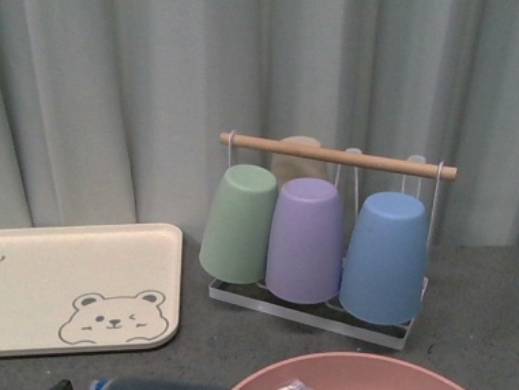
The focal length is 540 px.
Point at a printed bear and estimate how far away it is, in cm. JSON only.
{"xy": [101, 321], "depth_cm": 60.2}
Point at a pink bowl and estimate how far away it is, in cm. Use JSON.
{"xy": [346, 378], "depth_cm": 39.9}
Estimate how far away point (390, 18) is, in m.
0.648
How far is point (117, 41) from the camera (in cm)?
64.5
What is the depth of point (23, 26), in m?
0.624
